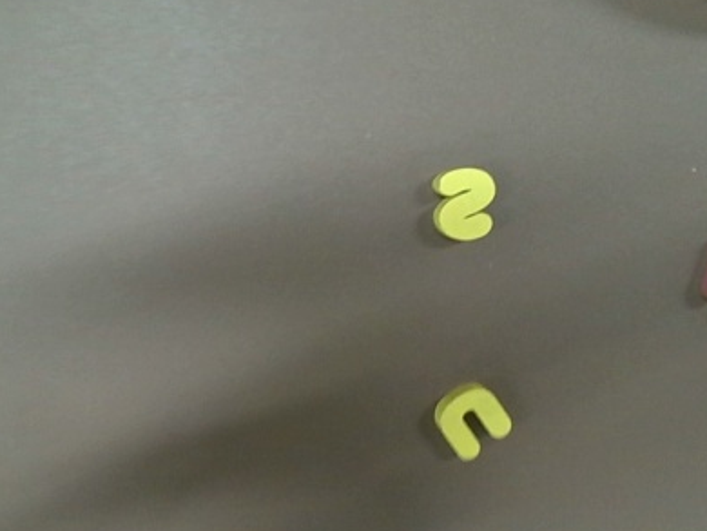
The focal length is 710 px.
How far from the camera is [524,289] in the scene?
0.863ft

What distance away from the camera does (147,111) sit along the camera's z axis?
0.229 meters

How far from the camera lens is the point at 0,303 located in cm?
22.7

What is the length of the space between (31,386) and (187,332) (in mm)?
58

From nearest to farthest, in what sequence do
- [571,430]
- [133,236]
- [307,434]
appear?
[133,236]
[307,434]
[571,430]

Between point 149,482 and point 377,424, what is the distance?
8.7 cm

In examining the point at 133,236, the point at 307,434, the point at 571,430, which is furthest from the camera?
the point at 571,430

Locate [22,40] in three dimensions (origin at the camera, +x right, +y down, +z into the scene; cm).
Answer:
(-10.4, -7.1, 21.9)

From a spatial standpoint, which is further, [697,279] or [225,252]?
[697,279]

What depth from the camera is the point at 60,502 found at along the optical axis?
24.0 cm

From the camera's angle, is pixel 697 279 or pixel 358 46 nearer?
pixel 358 46

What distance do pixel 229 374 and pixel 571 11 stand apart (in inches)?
6.72

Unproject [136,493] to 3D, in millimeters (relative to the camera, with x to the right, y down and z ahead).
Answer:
(-79, 84, 245)

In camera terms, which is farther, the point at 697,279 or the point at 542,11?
the point at 697,279

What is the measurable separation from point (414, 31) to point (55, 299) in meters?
0.150

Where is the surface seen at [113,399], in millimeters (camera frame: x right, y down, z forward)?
(-85, 47, 239)

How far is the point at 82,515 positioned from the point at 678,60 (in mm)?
267

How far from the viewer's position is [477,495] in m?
0.271

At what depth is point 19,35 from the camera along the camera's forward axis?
0.219 metres

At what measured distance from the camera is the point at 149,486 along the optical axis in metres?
0.246

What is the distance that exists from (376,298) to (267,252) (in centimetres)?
4.2

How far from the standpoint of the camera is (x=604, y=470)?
28.0cm

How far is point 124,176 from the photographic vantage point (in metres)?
0.230
